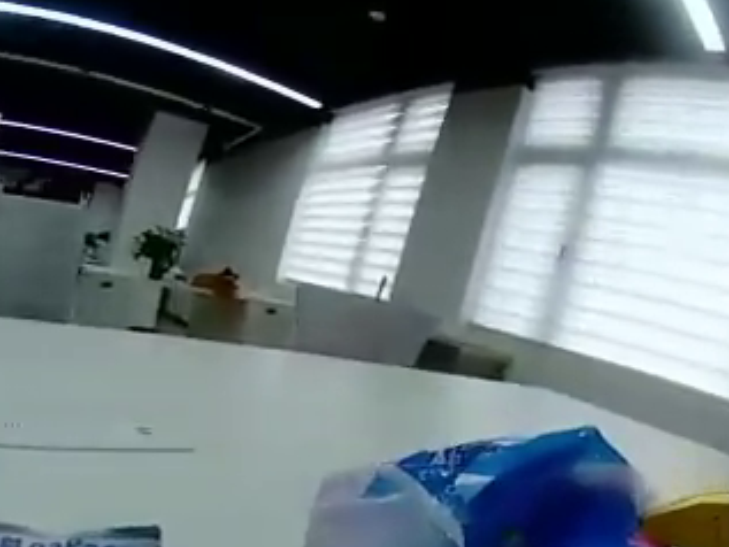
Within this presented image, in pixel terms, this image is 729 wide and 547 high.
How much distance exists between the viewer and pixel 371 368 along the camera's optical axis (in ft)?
3.580

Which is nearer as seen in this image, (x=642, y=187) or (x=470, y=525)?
(x=470, y=525)

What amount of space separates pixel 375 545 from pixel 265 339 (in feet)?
10.770

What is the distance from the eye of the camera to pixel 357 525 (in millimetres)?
127

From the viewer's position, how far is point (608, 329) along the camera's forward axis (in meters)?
2.138

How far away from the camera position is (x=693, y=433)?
164.0cm

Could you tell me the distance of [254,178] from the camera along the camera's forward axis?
18.472ft

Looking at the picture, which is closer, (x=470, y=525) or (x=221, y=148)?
(x=470, y=525)

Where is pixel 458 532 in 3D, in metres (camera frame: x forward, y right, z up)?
(0.110, 0.023, -0.066)

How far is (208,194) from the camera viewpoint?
6.288 m

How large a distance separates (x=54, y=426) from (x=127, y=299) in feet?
9.121

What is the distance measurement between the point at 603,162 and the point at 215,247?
4.564 metres

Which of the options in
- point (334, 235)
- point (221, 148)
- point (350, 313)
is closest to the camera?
point (350, 313)

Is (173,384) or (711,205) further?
(711,205)

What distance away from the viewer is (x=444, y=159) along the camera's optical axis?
3399 mm

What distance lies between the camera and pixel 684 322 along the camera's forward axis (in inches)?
72.17

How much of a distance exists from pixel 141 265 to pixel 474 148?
2438 mm

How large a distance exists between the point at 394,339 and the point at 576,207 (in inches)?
51.27

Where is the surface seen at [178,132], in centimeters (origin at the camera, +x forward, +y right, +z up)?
(566.4, -236.0, 185.7)

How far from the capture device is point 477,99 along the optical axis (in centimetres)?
331.5

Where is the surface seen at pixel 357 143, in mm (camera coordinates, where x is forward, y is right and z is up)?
(4417, -102, 1202)

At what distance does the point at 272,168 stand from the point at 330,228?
1.532 meters

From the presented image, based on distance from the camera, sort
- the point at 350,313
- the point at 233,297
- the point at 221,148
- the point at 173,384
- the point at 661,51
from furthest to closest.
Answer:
the point at 221,148 > the point at 233,297 > the point at 661,51 > the point at 350,313 > the point at 173,384
